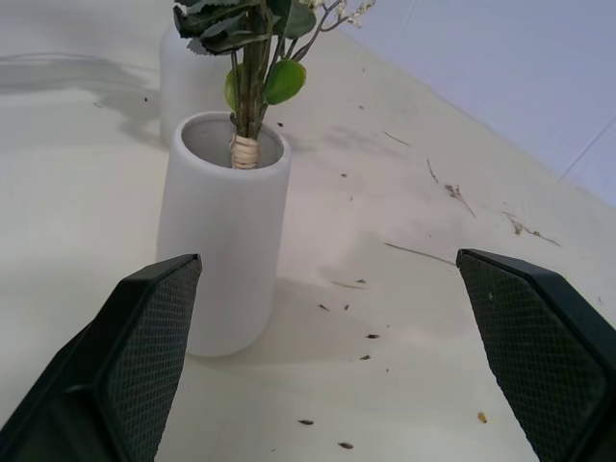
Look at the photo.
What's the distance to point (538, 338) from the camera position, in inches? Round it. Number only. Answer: 3
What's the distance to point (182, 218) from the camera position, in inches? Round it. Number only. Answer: 7
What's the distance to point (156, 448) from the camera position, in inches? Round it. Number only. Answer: 3
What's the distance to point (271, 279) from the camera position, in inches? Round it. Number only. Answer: 9
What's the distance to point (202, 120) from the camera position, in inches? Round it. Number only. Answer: 8
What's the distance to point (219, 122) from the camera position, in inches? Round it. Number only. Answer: 8
